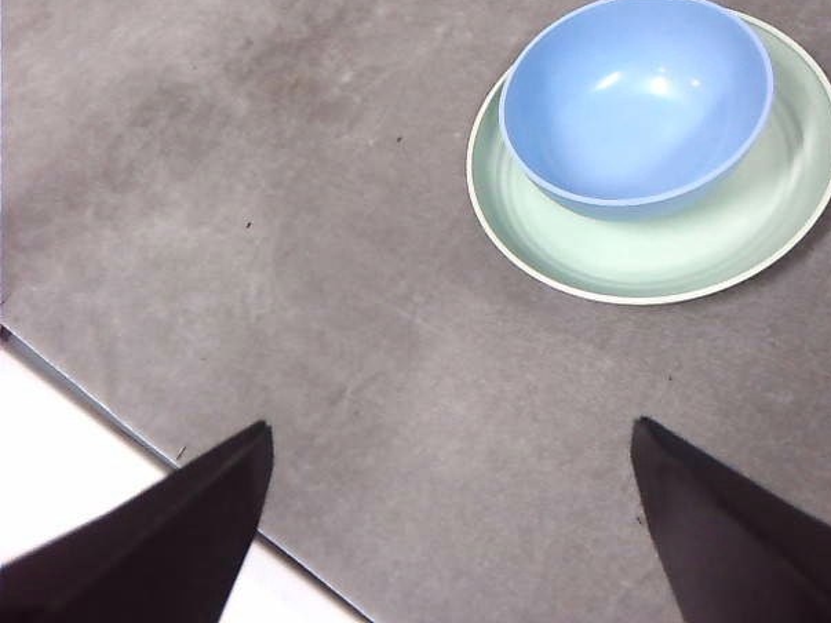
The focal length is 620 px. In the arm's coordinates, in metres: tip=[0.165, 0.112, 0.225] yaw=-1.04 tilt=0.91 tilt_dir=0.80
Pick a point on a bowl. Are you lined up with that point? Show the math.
Bowl: pixel (637, 97)
Going straight down, the gripper lands at: (591, 547)
Offset right in the picture ≈ 0.057 m
Offset up in the picture ≈ 0.262 m
Picture right, in the arm's axes = (cos(yaw), sin(yaw)) = (cos(-1.04), sin(-1.04)) = (0.506, -0.862)
Picture up, in the arm's axes = (-sin(yaw), cos(yaw)) = (0.862, 0.506)
Move = offset right × picture right + offset up × picture up = 0.057 × (0.506, -0.862) + 0.262 × (0.862, 0.506) = (0.255, 0.083) m
Goal = tip + move = (0.165, 0.112) + (0.255, 0.083) = (0.420, 0.195) m
Distance to move = √(0.255² + 0.083²) = 0.268 m
Lined up (within 0.02 m)? 0.268 ≥ 0.02, so no
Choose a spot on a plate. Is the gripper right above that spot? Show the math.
Plate: pixel (688, 237)
Going straight down, the gripper lands at: (591, 547)
Offset right in the picture ≈ 0.069 m
Offset up in the picture ≈ 0.158 m
Picture right, in the arm's axes = (cos(yaw), sin(yaw)) = (cos(-1.04), sin(-1.04)) = (0.506, -0.862)
Picture up, in the arm's axes = (-sin(yaw), cos(yaw)) = (0.862, 0.506)
Move = offset right × picture right + offset up × picture up = 0.069 × (0.506, -0.862) + 0.158 × (0.862, 0.506) = (0.171, 0.020) m
Goal = tip + move = (0.165, 0.112) + (0.171, 0.020) = (0.336, 0.132) m
Distance to move = √(0.171² + 0.020²) = 0.172 m
Lined up (within 0.02 m)? 0.172 ≥ 0.02, so no
